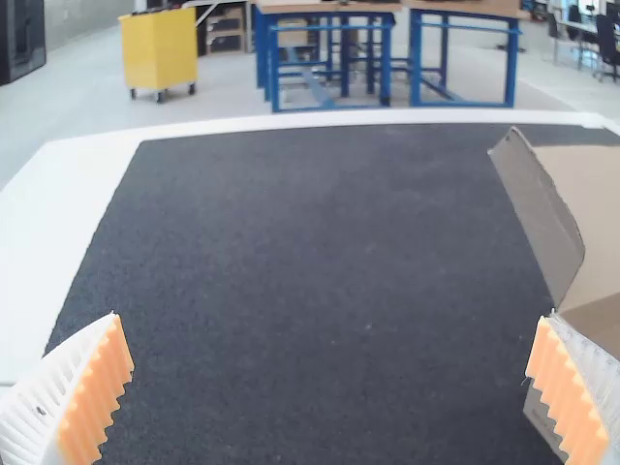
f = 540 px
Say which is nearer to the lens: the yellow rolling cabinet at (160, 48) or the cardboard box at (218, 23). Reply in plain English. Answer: Going with the yellow rolling cabinet.
